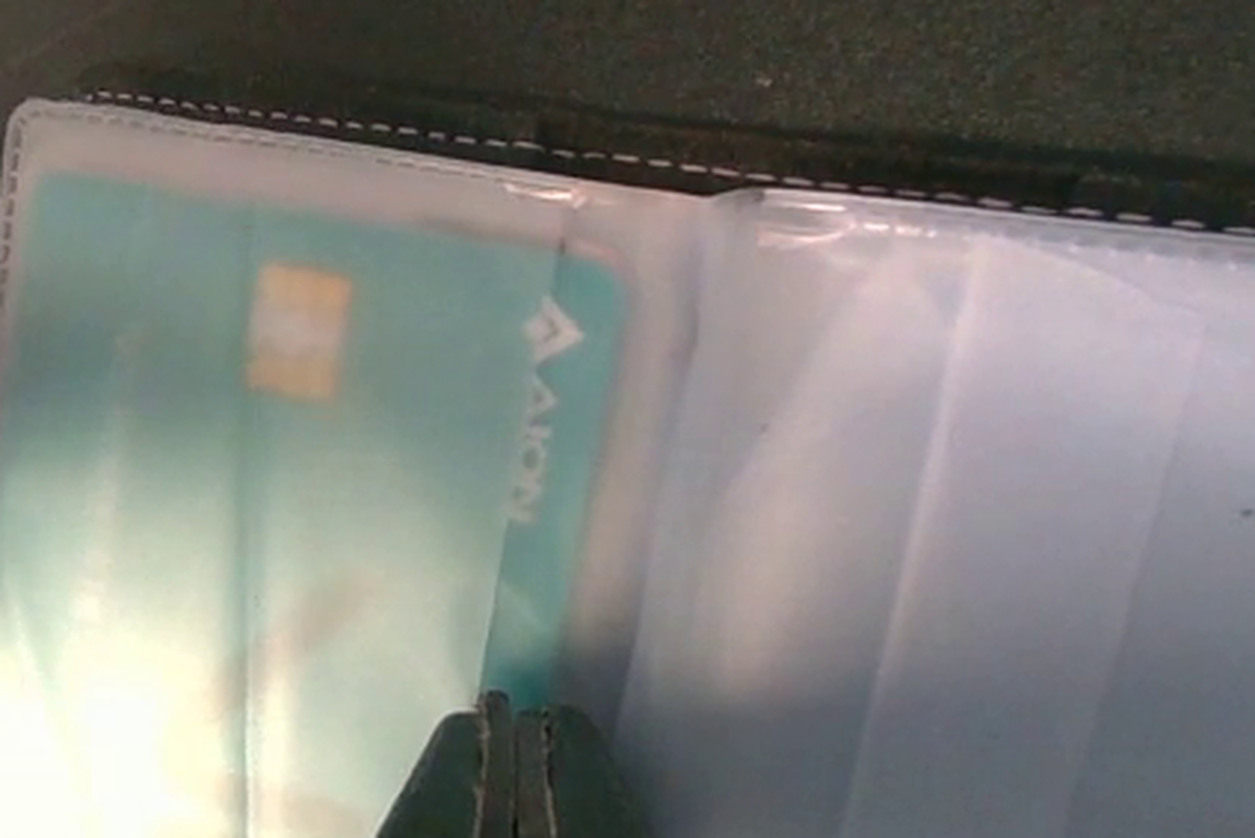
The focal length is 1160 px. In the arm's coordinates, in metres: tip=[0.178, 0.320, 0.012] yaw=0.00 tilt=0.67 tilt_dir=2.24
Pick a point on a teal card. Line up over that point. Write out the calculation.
Teal card: pixel (229, 549)
Going straight down, the gripper lands at: (539, 760)
Gap right in the image: about -0.024 m
Gap up in the image: about 0.018 m
Image right, in the arm's axes = (cos(yaw), sin(yaw)) = (cos(0.00), sin(0.00)) = (1.000, 0.000)
Image up, in the arm's axes = (-sin(yaw), cos(yaw)) = (0.000, 1.000)
Move = gap right * image right + gap up * image up = -0.024 * (1.000, 0.000) + 0.018 * (0.000, 1.000) = (-0.024, 0.018) m
Target = tip + move = (0.178, 0.320) + (-0.024, 0.018) = (0.154, 0.338) m
Distance to move = sqrt((-0.024)^2 + 0.018^2) = 0.030 m
Lined up before moving (within 0.02 m)? 0.030 >= 0.02, so no
